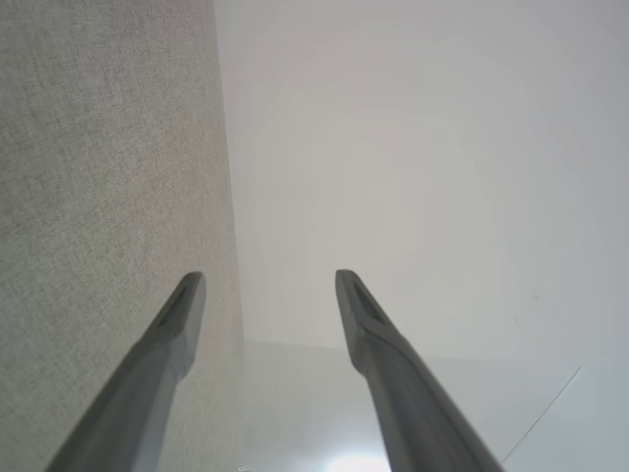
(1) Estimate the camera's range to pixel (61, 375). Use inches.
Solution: Roughly 5 inches.
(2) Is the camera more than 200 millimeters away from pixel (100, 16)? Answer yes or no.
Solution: No.
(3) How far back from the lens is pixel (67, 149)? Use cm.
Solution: About 12 centimeters.
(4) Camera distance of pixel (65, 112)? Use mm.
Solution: 115 millimeters.
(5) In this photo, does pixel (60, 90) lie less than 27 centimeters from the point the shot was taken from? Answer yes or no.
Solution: Yes.
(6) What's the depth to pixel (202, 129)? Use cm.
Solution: Pixel (202, 129) sits about 24 centimeters away.
